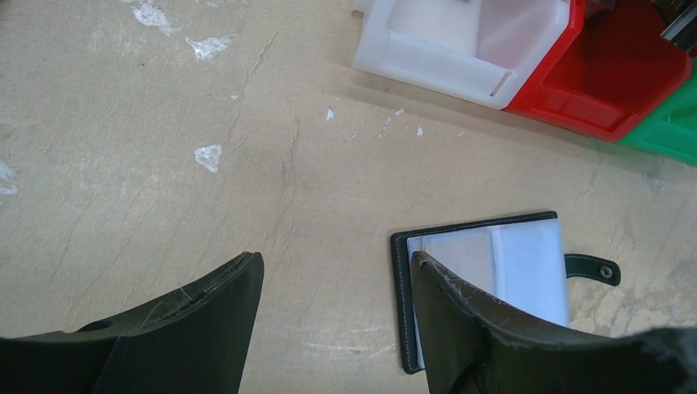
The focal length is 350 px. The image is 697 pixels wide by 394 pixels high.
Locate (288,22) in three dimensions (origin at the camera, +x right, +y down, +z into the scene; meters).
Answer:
(-0.045, -0.121, 0.239)

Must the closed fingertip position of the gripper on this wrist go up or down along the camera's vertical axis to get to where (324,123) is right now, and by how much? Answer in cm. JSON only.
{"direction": "up", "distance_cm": 7.8}

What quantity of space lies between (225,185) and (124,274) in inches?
3.02

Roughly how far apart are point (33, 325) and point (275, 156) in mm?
162

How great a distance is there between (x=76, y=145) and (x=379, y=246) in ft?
0.64

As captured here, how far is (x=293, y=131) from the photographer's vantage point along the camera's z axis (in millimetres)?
238

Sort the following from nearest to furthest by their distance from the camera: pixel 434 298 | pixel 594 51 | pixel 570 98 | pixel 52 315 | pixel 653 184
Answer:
pixel 434 298
pixel 52 315
pixel 570 98
pixel 594 51
pixel 653 184

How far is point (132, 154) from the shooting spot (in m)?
0.21

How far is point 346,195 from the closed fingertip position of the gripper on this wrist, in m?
0.10

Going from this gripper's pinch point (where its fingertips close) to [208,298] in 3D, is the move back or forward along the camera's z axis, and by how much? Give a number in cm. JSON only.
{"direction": "back", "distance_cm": 5.7}

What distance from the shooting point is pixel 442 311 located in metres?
0.10

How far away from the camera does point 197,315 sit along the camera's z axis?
8.4 cm

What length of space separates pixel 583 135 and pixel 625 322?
18.5 centimetres

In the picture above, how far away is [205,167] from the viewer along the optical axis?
220 mm

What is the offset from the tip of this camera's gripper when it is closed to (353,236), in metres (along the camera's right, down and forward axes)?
(0.007, 0.001, 0.102)

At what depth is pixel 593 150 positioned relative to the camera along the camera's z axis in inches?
13.00

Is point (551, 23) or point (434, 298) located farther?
point (551, 23)

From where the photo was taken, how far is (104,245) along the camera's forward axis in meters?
0.20

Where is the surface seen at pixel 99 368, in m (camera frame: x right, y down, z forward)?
(-0.038, 0.025, 0.052)

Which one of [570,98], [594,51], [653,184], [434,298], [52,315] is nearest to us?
[434,298]

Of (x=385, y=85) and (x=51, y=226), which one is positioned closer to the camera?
(x=51, y=226)

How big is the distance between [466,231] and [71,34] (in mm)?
285

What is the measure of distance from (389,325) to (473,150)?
15.2cm

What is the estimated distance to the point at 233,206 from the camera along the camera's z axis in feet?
0.74

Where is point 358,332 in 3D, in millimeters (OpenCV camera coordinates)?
(4, 93, 250)

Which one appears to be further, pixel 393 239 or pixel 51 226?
pixel 393 239

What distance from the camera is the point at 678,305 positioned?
0.36 m
